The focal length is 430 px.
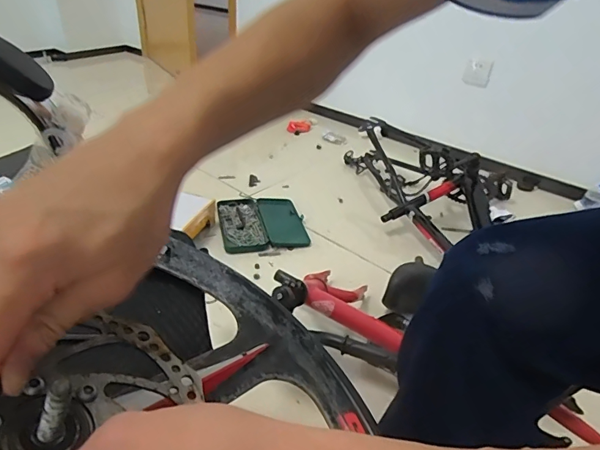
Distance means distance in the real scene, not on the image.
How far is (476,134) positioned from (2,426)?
1.66m

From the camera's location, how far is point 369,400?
32.53 inches

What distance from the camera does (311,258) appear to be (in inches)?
46.15

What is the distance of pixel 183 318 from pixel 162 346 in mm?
84

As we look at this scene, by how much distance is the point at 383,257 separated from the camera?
130.8 cm

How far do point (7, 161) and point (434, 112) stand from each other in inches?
61.11

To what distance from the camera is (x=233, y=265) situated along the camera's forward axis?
1109 mm

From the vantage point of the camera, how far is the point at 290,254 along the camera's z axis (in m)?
1.17

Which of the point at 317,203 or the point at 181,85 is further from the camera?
the point at 317,203

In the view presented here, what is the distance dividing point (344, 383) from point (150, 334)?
0.15 meters

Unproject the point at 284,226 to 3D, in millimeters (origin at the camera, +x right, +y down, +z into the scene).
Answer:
(-49, 5, 1267)

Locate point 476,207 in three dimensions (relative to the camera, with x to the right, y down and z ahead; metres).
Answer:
(0.517, -0.051, 1.309)

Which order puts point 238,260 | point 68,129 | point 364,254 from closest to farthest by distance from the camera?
point 68,129 < point 238,260 < point 364,254

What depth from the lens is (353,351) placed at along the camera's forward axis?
26.66 inches

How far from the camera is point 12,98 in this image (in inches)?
13.04

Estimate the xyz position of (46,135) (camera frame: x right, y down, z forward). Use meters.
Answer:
(-0.216, -0.076, 0.347)

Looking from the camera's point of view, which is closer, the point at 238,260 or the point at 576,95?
the point at 238,260

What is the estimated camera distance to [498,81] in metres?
1.51

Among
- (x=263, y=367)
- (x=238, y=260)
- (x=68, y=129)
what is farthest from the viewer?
(x=238, y=260)

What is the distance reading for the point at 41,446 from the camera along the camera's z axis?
0.17 m

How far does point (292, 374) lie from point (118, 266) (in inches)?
7.07

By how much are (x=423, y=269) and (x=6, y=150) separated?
1.55 metres

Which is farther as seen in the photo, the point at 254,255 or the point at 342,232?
the point at 342,232
